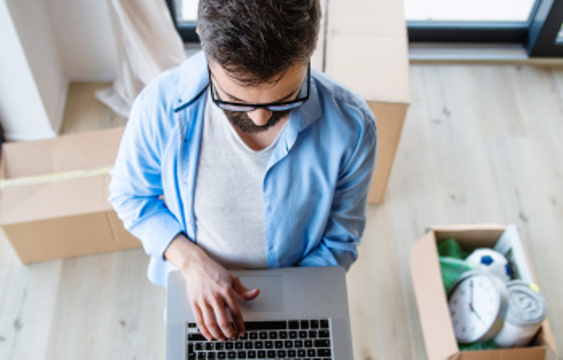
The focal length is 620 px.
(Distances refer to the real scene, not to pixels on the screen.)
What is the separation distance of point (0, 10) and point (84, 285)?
88 centimetres

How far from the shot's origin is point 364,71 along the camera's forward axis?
1948mm

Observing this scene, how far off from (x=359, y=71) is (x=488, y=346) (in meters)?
0.91

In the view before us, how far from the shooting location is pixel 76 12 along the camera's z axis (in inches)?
87.9

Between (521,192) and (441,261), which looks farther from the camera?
(521,192)

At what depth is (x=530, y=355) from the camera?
1.73 metres

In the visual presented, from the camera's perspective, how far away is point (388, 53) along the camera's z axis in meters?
1.99

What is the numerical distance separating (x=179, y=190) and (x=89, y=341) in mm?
921

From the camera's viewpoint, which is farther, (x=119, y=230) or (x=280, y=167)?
(x=119, y=230)

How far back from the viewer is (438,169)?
232 centimetres

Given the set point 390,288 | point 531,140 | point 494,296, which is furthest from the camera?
point 531,140

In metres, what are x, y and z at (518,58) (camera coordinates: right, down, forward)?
(0.97, -0.50, 2.62)

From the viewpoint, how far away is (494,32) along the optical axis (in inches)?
103

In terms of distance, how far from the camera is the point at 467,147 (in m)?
2.39

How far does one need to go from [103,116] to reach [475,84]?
4.89 ft

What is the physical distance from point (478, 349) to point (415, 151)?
845 mm

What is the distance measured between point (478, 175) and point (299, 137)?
138 centimetres

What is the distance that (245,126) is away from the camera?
1.07 meters

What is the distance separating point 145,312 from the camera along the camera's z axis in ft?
6.38

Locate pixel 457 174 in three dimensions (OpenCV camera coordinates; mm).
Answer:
(646, -19, 2308)

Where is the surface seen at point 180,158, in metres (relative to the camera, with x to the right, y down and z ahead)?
(-0.19, -0.04, 1.15)

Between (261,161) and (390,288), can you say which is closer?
(261,161)

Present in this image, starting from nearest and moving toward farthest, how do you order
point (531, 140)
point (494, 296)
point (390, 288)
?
point (494, 296) < point (390, 288) < point (531, 140)
